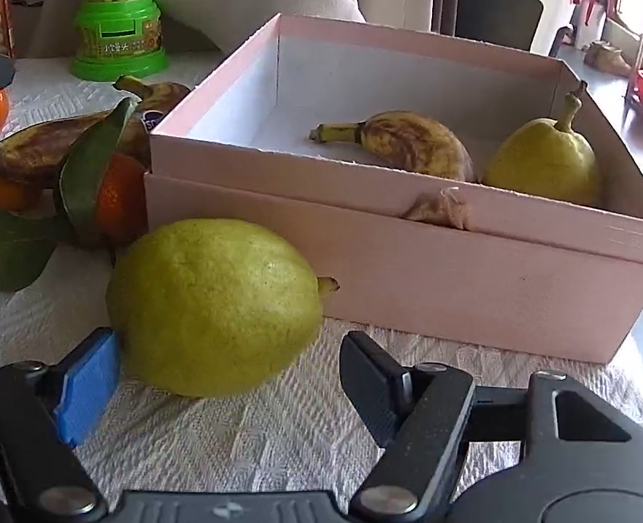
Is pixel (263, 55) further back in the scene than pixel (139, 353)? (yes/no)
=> yes
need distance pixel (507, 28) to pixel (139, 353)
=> 1.062 m
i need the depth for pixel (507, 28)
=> 0.989 m
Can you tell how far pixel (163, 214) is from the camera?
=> 0.210 m
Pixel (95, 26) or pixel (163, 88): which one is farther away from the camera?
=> pixel (95, 26)
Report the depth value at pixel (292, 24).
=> 0.341 m
